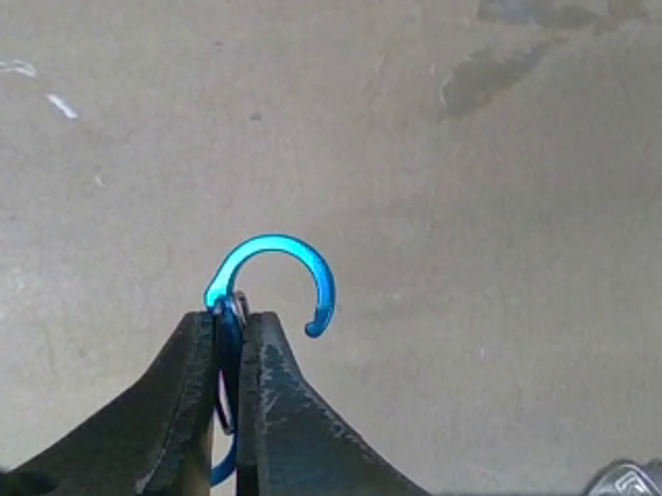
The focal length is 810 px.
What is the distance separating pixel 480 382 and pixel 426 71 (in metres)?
0.088

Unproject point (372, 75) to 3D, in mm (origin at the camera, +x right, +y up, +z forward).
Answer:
(11, 48, 224)

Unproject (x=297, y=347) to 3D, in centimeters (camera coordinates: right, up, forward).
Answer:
(-0.9, -2.7, 22.4)

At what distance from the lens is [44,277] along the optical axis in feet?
0.713

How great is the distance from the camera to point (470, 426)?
229 mm

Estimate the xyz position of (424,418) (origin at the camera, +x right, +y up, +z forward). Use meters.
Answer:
(0.025, -0.047, 0.228)

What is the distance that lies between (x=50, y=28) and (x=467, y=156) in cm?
12.1

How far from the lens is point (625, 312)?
0.760 ft

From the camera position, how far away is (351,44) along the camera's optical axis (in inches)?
8.77

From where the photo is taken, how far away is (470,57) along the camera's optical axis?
0.741 feet

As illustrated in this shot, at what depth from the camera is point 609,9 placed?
0.750ft

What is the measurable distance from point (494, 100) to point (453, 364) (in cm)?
7.4

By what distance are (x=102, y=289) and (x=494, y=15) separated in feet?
0.436

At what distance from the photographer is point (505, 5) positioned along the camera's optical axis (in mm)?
226

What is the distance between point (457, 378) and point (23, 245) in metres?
0.125

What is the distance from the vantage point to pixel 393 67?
224 millimetres

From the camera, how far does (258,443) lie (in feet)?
0.284
